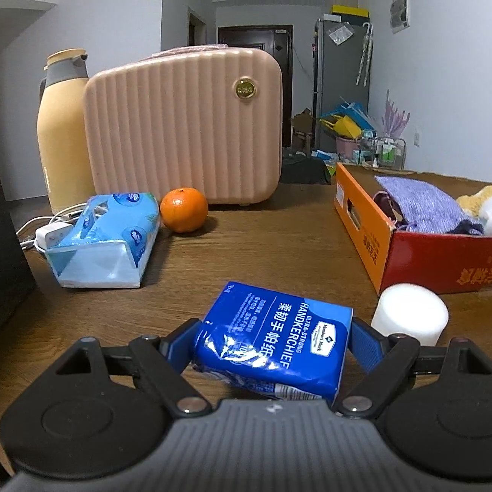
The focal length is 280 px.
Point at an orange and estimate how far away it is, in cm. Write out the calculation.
Pixel: (183, 209)
Edge pixels: (180, 187), (188, 233)
Apparent size = √((188 - 180)² + (233 - 187)²) = 47 px
Actual size ≈ 6.0 cm
Distance = focal length · actual size / apparent size = 280 · 6.0 / 47 = 35.7 cm
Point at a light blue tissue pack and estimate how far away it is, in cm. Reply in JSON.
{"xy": [103, 238], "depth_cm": 23.1}
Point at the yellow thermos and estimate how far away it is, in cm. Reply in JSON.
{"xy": [63, 133], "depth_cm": 34.7}
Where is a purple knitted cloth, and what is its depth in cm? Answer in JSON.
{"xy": [425, 204], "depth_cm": 25.1}
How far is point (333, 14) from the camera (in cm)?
215.3
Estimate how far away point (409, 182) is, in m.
0.292
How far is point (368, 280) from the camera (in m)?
0.279
